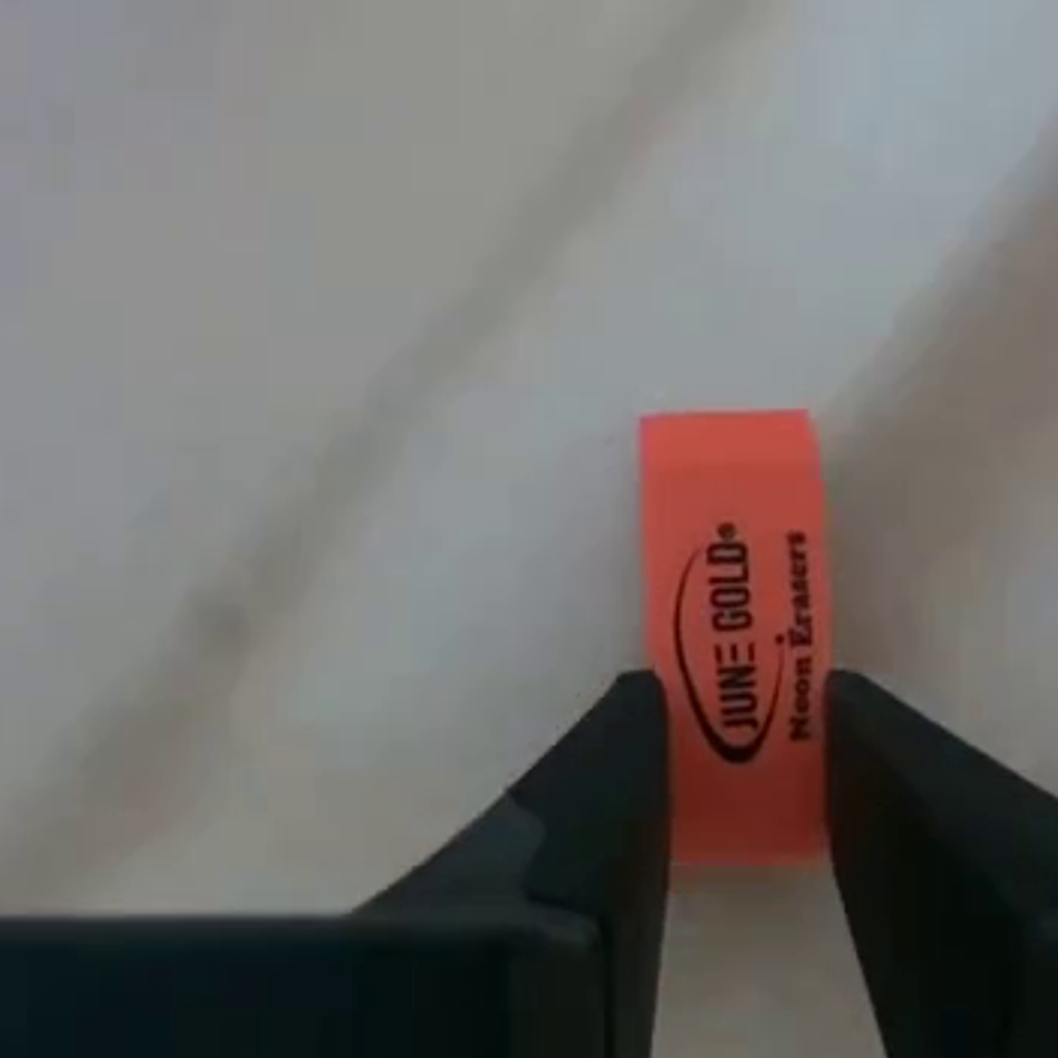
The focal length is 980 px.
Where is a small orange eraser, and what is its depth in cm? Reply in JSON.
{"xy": [737, 650], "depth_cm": 10.5}
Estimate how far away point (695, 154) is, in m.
0.13
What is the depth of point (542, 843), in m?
0.07
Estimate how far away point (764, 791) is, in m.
0.10
